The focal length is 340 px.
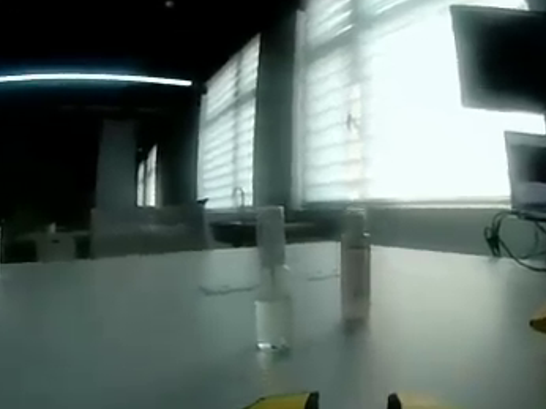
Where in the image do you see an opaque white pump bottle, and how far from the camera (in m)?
[357,270], 0.332 m

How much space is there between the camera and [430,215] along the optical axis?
4.834 ft

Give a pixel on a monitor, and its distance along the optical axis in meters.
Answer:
(540, 73), 0.693 meters

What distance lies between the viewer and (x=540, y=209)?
74.4 cm

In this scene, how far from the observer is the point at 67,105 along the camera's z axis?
3.883 m

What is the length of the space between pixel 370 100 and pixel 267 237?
1.801m

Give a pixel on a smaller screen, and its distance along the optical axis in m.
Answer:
(540,169), 0.755 m

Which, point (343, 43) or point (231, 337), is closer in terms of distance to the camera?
point (231, 337)

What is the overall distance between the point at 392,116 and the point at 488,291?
147.5cm

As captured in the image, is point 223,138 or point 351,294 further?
point 223,138

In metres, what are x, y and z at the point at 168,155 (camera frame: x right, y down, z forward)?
(-1.642, -0.780, 5.009)

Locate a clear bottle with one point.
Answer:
(273,303)

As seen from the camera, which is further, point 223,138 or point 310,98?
point 223,138

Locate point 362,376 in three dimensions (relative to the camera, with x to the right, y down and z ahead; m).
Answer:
(0.059, 0.120, 0.205)

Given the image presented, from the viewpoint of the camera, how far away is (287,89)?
8.670 ft

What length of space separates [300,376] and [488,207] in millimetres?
1321

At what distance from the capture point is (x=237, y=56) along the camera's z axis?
3770 millimetres

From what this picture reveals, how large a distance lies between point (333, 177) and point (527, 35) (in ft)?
4.966

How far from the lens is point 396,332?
0.289 m

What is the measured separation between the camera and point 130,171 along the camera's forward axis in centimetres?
487.9

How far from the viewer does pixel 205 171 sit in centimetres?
437.1
